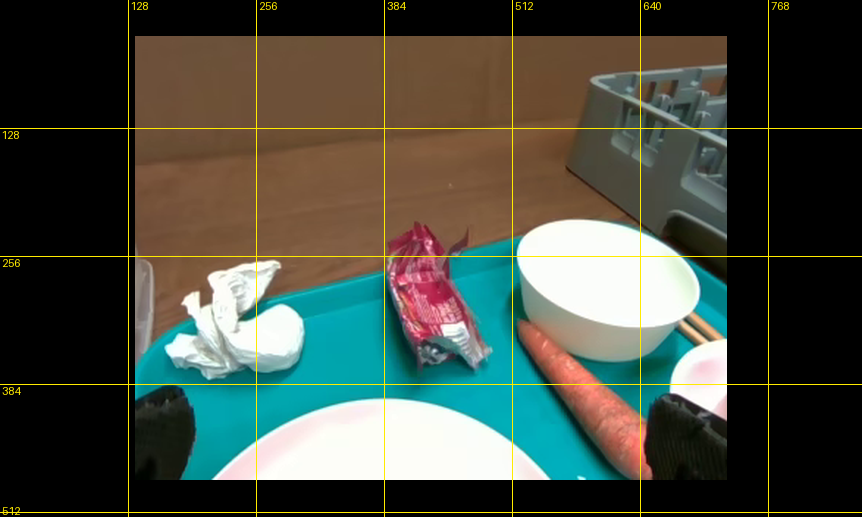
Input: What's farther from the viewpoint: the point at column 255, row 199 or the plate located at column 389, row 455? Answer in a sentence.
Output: Comparing the point at column 255, row 199 with the plate located at column 389, row 455, the object at greater depth is the point at column 255, row 199.
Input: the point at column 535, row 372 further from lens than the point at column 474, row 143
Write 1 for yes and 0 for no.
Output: 0
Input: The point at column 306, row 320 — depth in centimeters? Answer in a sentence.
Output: As far as I can tell, the point at column 306, row 320 is 34.3 centimetres from the camera.
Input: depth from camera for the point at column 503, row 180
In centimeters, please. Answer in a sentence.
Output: The distance between the camera and the point at column 503, row 180 comes out to 53.9 centimetres.
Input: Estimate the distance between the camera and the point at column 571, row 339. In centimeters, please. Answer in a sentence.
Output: As far as I can tell, the point at column 571, row 339 is 30.6 centimetres from the camera.
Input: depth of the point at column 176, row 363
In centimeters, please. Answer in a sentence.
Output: The estimated depth of the point at column 176, row 363 from the camera is 28.7 centimetres.
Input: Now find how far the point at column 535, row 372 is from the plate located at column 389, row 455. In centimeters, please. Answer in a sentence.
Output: The actual distance between the plate located at column 389, row 455 and the point at column 535, row 372 is close to 11.2 centimetres.
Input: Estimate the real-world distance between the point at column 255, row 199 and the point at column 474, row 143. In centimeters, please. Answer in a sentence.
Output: The real-world distance between the point at column 255, row 199 and the point at column 474, row 143 is approximately 28.9 centimetres.
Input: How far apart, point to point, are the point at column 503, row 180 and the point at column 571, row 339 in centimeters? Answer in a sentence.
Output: The 3D distance between the point at column 503, row 180 and the point at column 571, row 339 comes to 27.1 centimetres.
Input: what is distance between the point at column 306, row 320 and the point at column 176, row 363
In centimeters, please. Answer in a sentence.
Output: Measured point to point, the point at column 306, row 320 and the point at column 176, row 363 are 8.7 centimetres apart.
